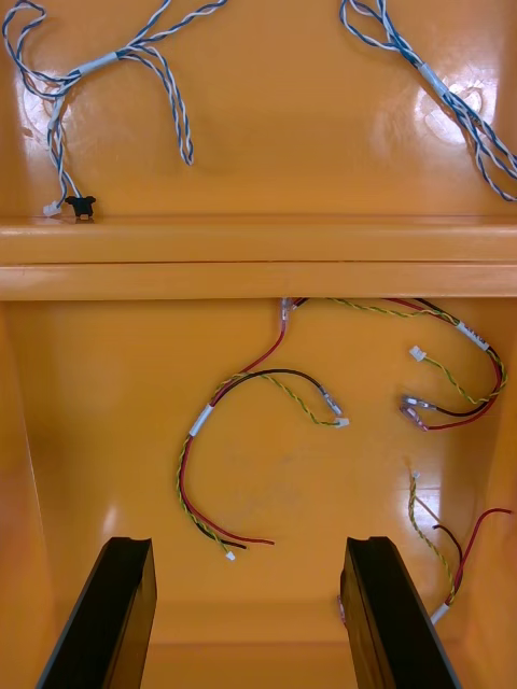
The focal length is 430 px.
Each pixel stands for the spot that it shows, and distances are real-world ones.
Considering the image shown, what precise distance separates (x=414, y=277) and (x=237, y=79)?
0.134 metres

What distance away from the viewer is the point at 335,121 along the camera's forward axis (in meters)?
0.219

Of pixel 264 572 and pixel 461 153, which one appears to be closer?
pixel 461 153

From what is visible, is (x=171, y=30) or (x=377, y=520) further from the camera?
(x=377, y=520)

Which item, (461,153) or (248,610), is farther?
(248,610)

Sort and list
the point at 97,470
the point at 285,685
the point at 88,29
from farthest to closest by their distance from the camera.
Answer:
the point at 285,685 → the point at 97,470 → the point at 88,29

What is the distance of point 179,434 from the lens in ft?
0.872

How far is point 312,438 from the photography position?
0.268 meters

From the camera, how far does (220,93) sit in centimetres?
21.4

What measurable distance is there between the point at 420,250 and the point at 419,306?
0.077 meters

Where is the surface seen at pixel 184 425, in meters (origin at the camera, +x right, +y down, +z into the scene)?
(-0.040, 0.051, 0.264)

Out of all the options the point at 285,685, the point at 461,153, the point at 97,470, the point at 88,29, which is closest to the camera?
the point at 88,29

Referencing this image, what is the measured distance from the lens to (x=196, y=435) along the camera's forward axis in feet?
0.873

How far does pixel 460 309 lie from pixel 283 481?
5.99 inches

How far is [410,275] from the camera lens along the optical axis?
0.586ft

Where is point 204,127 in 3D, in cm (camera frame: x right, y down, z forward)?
(-2.3, -11.2, 21.8)

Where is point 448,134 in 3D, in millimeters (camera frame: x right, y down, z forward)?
(105, -111, 222)

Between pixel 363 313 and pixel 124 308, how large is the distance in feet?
0.453

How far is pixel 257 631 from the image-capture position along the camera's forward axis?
310 millimetres

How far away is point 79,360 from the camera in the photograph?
252 millimetres

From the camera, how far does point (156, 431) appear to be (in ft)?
0.870

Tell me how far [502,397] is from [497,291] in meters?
0.111

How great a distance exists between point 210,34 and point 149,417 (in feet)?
0.687
